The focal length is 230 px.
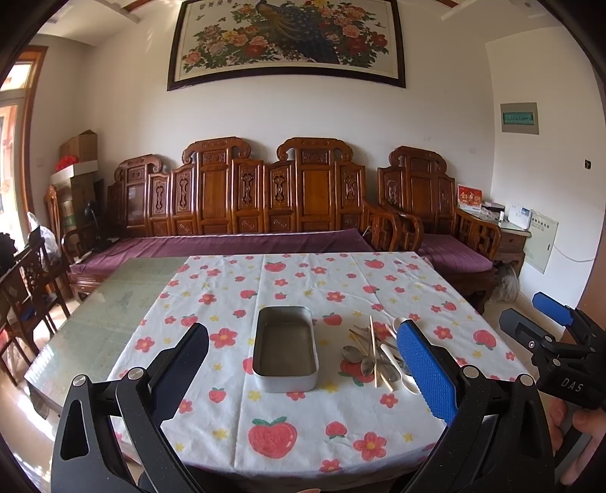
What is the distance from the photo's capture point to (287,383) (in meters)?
0.37

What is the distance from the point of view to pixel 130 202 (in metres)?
1.47

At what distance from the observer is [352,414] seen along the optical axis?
1.116 feet

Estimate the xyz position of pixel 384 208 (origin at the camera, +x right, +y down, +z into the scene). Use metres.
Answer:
(0.526, -0.322, 1.416)

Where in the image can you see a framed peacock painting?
(288, 40)

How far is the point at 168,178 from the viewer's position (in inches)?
57.55

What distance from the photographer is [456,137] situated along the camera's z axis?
4.778 ft

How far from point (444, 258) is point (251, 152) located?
1.42m

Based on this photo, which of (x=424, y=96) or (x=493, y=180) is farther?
(x=493, y=180)

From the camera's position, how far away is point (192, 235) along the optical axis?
1.52 m

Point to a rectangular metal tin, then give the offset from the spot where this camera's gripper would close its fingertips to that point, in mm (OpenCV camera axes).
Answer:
(286, 347), offset (-37, 166, 368)

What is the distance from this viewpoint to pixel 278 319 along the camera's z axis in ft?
1.85

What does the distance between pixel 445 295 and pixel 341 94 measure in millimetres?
1471

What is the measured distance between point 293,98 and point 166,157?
3.429 ft

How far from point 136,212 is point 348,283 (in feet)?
5.62

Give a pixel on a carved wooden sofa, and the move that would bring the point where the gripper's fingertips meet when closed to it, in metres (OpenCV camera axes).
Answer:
[242,193], offset (-0.410, -0.475, 1.387)

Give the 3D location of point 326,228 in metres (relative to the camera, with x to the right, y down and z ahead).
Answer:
(0.163, -0.205, 1.586)

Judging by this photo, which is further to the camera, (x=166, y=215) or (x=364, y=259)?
(x=166, y=215)

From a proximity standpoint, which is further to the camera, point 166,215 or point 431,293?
point 166,215

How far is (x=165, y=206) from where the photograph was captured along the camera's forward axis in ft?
4.92

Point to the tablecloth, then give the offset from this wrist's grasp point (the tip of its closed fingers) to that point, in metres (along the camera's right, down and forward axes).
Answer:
[303,436], offset (0.001, 0.259, 0.173)
